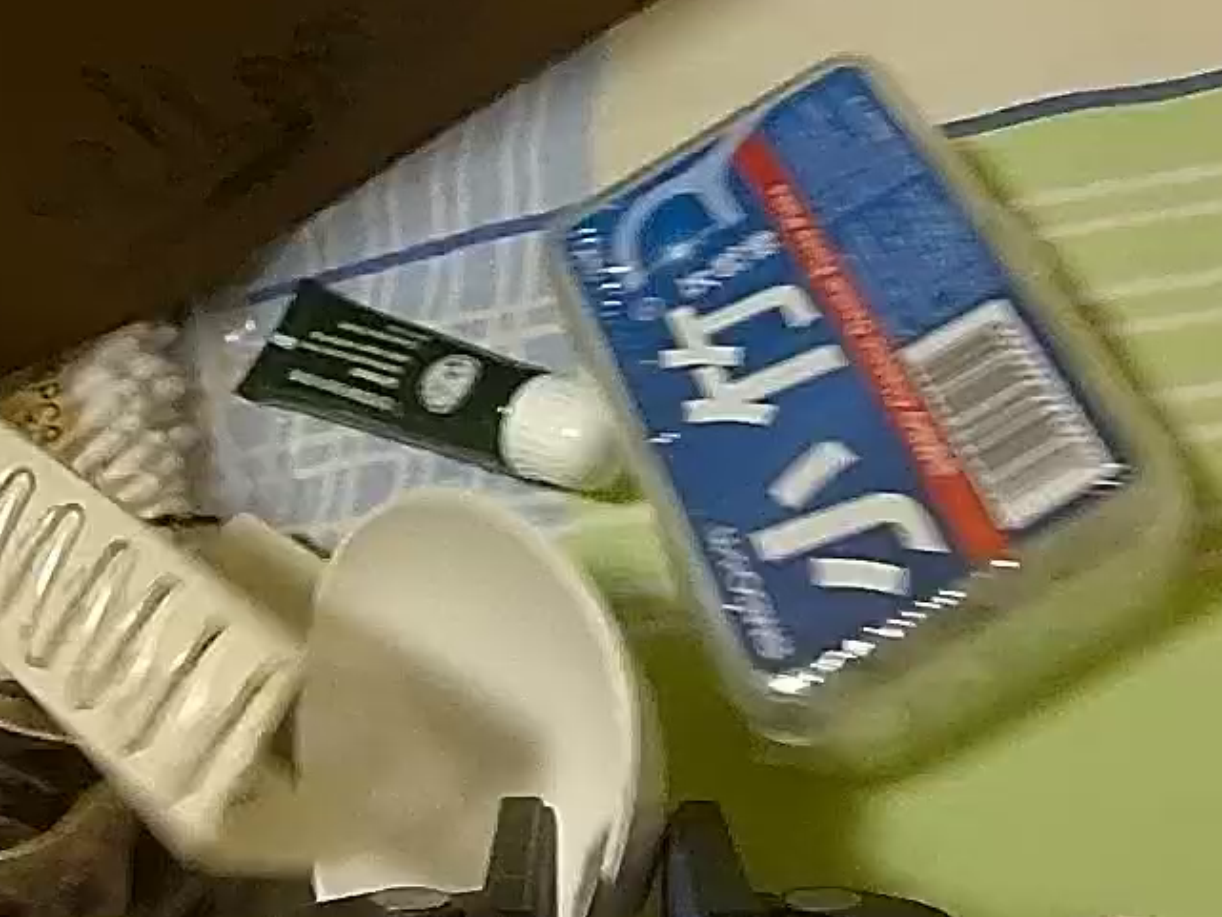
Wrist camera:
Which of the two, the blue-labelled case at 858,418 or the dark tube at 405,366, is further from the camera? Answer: the dark tube
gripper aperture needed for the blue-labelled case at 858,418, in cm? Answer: 5.6 cm
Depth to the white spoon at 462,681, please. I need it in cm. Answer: 14.5 cm
